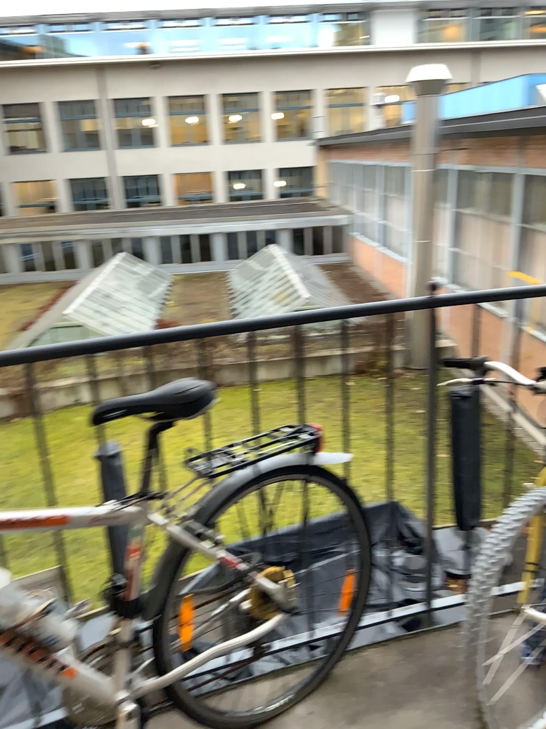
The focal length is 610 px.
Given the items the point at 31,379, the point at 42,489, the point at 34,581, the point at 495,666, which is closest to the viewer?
the point at 42,489

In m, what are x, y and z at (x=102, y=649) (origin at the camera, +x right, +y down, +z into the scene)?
(-0.38, 0.65, 1.35)

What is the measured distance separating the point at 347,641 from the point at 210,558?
571 millimetres

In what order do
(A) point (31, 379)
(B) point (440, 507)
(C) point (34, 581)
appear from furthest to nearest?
(B) point (440, 507) → (C) point (34, 581) → (A) point (31, 379)

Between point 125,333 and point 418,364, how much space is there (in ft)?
2.57

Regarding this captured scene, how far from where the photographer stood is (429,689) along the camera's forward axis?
5.32 ft

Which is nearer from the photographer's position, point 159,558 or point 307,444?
point 159,558

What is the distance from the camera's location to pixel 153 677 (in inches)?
52.8

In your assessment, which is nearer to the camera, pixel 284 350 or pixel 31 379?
pixel 31 379

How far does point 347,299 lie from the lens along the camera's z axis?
1.70 metres

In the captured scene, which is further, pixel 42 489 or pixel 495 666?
pixel 495 666

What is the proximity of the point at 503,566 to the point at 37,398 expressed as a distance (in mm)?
1483

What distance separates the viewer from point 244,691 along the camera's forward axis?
1655 mm

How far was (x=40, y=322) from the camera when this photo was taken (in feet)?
4.58

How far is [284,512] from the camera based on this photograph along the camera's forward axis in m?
1.63

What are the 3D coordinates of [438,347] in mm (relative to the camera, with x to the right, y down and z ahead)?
(453, -25, 1650)

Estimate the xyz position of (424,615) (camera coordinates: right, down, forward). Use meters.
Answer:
(0.46, 0.79, 1.85)

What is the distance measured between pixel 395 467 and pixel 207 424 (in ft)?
1.89

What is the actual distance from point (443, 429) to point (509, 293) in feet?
1.36

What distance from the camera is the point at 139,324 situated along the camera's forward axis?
140cm

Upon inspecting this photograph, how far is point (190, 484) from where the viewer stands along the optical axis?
1.41 m

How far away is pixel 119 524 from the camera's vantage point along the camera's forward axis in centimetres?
129

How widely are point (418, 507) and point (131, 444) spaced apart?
0.91 metres
